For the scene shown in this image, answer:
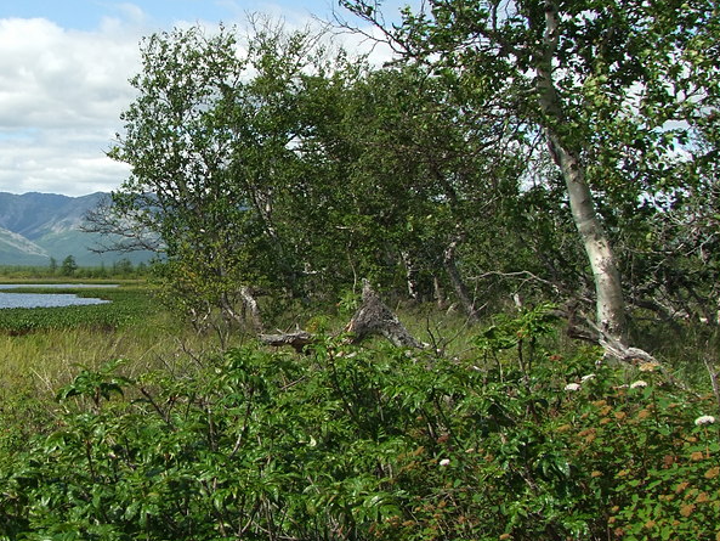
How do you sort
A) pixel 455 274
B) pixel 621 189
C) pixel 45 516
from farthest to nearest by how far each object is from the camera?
pixel 455 274 > pixel 621 189 > pixel 45 516

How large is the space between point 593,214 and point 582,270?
4.18 m

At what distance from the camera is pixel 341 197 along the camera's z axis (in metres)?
21.8

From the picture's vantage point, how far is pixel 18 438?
564 centimetres

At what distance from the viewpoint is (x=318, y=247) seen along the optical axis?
21.4m

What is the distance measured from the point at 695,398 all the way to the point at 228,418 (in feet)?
9.63

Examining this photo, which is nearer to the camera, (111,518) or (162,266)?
(111,518)

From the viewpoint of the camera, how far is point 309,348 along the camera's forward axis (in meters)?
6.26

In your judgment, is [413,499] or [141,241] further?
[141,241]

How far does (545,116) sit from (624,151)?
1.23 metres

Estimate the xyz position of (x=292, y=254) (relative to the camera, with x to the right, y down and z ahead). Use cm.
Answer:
(-185, -42, 2275)

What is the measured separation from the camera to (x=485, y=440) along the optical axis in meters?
5.43

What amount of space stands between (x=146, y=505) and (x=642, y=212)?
11.0m

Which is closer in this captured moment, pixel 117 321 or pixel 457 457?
pixel 457 457

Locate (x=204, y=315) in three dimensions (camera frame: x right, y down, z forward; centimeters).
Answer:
(-394, 113, 2155)

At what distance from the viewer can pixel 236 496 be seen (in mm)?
4106

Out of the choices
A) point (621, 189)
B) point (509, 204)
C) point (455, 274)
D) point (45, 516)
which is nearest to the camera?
point (45, 516)

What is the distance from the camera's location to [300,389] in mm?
5656

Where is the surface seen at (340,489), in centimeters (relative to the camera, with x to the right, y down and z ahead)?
(-12, 100, 414)

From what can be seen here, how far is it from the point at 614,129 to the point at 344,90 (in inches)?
505

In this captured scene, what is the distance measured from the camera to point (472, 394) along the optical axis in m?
5.43

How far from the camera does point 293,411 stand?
201 inches

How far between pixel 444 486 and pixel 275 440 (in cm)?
116
